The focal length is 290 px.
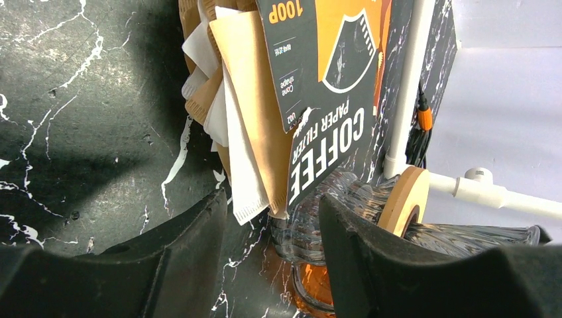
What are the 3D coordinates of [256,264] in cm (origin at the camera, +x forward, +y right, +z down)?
(26.4, -1.8, 9.4)

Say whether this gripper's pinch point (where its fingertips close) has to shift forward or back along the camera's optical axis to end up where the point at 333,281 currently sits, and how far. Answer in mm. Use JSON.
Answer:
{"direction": "back", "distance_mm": 35}

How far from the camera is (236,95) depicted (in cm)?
13.4

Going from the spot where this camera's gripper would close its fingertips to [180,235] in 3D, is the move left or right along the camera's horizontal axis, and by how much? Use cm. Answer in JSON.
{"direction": "left", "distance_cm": 2.7}

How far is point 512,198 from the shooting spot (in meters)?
0.41

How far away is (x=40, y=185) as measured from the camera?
120 millimetres

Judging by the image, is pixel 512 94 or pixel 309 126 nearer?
pixel 309 126

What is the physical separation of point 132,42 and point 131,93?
2.4 centimetres

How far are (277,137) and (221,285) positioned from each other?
0.474ft

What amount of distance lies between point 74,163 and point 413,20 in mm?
405

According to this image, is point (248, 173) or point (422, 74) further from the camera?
point (422, 74)

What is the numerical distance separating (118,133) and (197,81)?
0.05 metres

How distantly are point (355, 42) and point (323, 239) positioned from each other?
0.431ft

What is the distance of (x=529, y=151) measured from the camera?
68.3 centimetres

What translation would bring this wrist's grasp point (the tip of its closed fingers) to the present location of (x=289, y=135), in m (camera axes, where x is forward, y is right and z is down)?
(0.012, 0.010, -0.032)

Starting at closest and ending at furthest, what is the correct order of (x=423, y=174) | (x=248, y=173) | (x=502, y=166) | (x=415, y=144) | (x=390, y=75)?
(x=248, y=173) → (x=423, y=174) → (x=390, y=75) → (x=415, y=144) → (x=502, y=166)

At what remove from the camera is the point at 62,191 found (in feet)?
0.42

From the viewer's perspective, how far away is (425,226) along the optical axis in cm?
23.3

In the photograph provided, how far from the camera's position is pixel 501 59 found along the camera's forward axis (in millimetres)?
739

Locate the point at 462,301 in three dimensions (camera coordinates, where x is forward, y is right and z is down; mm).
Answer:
(41, 27, 20)

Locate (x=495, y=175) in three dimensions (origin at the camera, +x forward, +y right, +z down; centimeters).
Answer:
(71.3, 55.3, 3.4)

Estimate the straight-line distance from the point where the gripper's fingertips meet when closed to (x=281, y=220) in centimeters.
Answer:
9.4

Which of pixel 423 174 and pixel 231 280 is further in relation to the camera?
pixel 231 280

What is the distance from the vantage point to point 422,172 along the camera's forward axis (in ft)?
0.71

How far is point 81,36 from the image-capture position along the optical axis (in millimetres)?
118

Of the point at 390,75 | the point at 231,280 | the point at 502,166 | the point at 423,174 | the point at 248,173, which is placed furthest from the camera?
the point at 502,166

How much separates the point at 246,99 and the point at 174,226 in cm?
6.8
